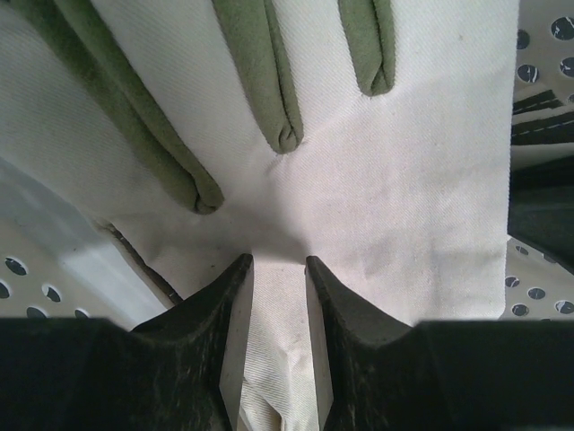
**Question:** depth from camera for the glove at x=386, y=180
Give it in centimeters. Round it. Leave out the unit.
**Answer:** 12

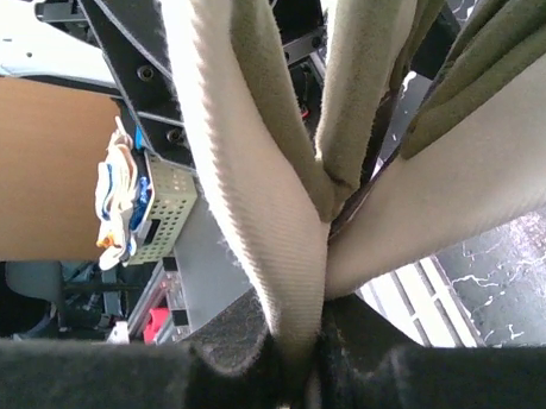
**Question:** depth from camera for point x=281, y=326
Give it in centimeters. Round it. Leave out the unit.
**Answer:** 8

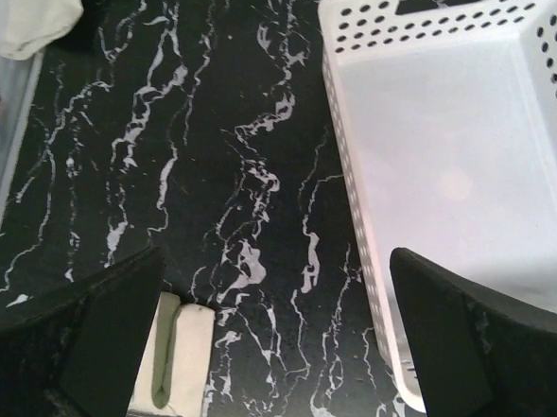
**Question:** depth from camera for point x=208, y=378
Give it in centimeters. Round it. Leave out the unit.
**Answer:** 31

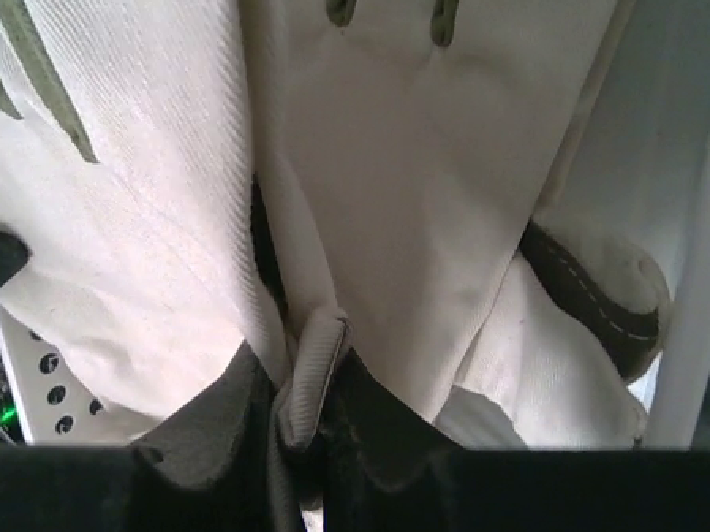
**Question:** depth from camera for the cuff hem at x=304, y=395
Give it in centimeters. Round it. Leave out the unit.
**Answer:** 10

